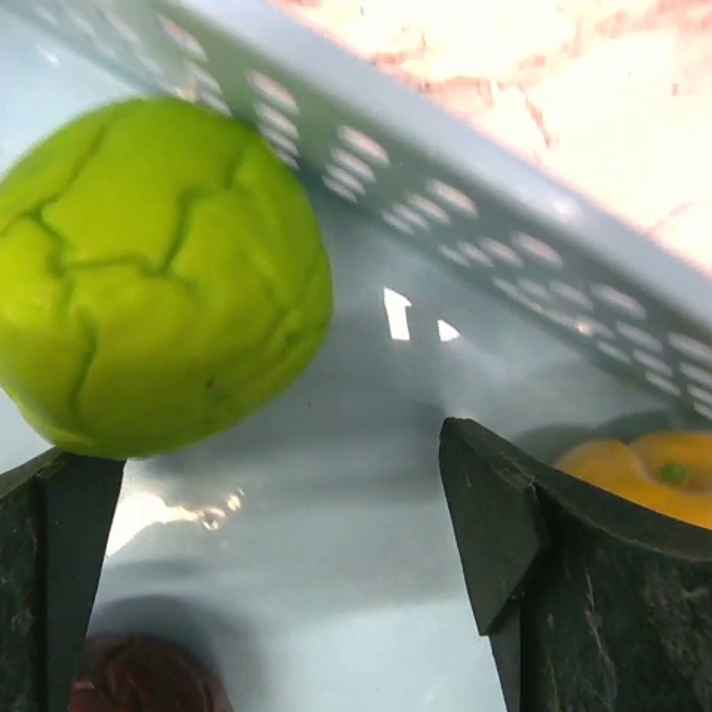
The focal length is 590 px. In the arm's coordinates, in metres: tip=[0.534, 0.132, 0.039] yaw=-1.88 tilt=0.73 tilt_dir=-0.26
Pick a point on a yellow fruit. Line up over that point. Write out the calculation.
Yellow fruit: at (669, 475)
Spot straight below the gripper: (284, 417)
Error right in the image ≈ 0.095 m
Error up in the image ≈ -0.009 m
Image right, in the arm's axes = (cos(yaw), sin(yaw)) = (cos(-1.88), sin(-1.88)) = (-0.304, -0.953)
Image up, in the arm's axes = (-sin(yaw), cos(yaw)) = (0.953, -0.304)
Move = error right × image right + error up × image up = 0.095 × (-0.304, -0.953) + (-0.009) × (0.953, -0.304) = (-0.037, -0.088) m
Target = tip + move = (0.534, 0.132) + (-0.037, -0.088) = (0.497, 0.044) m
Distance to move = √((-0.037)² + (-0.088)²) = 0.095 m
Already lined up (within 0.02 m)? 0.095 ≥ 0.02, so no
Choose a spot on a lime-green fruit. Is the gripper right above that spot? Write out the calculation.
Lime-green fruit: at (143, 275)
Spot straight below the gripper: (284, 417)
Error right in the image ≈ -0.017 m
Error up in the image ≈ 0.040 m
Image right, in the arm's axes = (cos(yaw), sin(yaw)) = (cos(-1.88), sin(-1.88)) = (-0.304, -0.953)
Image up, in the arm's axes = (-sin(yaw), cos(yaw)) = (0.953, -0.304)
Move = error right × image right + error up × image up = -0.017 × (-0.304, -0.953) + 0.040 × (0.953, -0.304) = (0.043, 0.004) m
Target = tip + move = (0.534, 0.132) + (0.043, 0.004) = (0.577, 0.136) m
Distance to move = √(0.043² + 0.004²) = 0.043 m
Lined up (within 0.02 m)? 0.043 ≥ 0.02, so no
